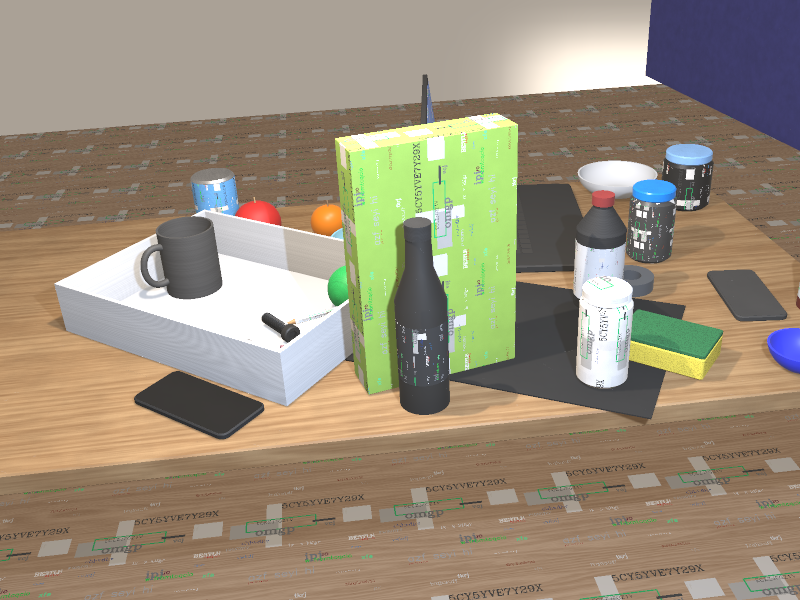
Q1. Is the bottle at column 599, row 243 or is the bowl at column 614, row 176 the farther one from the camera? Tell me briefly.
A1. The bowl is deeper.

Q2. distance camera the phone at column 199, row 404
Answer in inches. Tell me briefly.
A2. 41.5 inches.

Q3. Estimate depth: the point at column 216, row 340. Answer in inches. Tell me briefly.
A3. 42.2 inches, roughly.

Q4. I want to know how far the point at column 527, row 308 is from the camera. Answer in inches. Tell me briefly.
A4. The camera is 48.8 inches from the point at column 527, row 308.

